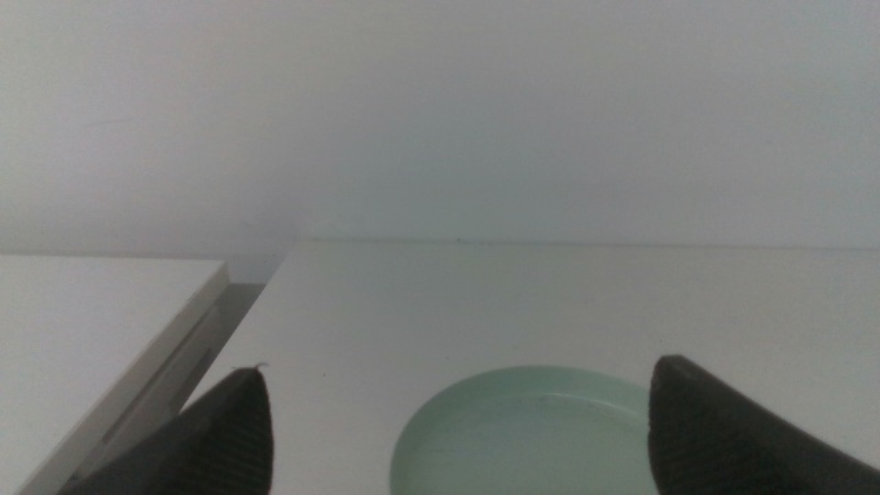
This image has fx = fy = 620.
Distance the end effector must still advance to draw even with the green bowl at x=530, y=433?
21.7 cm.

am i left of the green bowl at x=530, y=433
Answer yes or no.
Yes.

